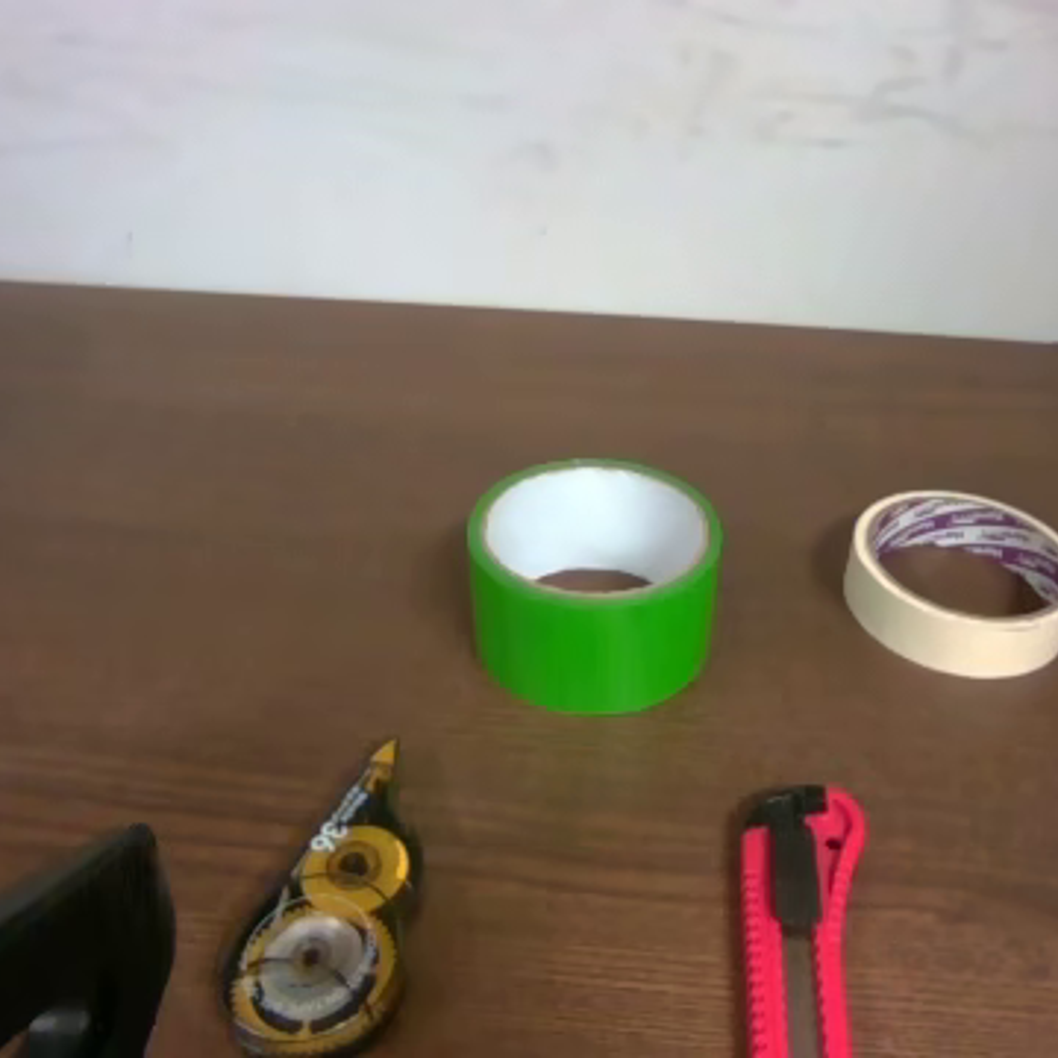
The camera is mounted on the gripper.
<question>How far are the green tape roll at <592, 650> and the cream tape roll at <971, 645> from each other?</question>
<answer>14.1 centimetres.</answer>
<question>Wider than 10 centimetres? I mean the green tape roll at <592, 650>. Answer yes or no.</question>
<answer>No.</answer>
